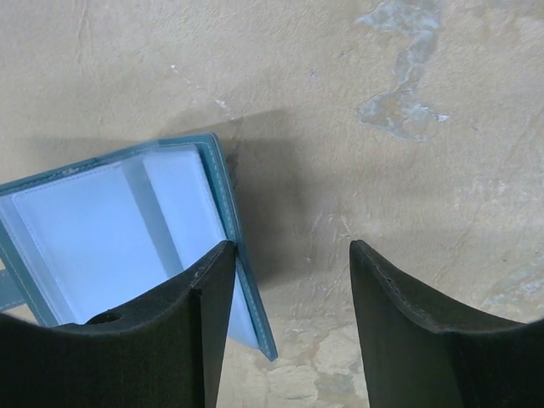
Looking at this photo, what's the depth of the spot at pixel 234,163? Measure in millimetres.
Depth: 186 mm.
Work out how far the spot at pixel 367,332 is from the camera's viewpoint. Measure in millimetres.
About 111 mm from the camera.
depth from camera for the spot at pixel 385,387
Measure in millimetres.
It's roughly 91 mm from the lens.
The spot at pixel 512,207 to the spot at pixel 61,27, how far? Measure in millimetres.
Approximately 228 mm.
Tell me which of the spot at pixel 61,27 and the spot at pixel 512,207 is more distant from the lens.
It's the spot at pixel 61,27.
Let me know the depth of the spot at pixel 529,252. Measure in millimetres.
162 mm.
Where along the depth axis is the spot at pixel 390,17, counting from the camera? Measure in millimetres.
The spot at pixel 390,17 sits about 144 mm away.
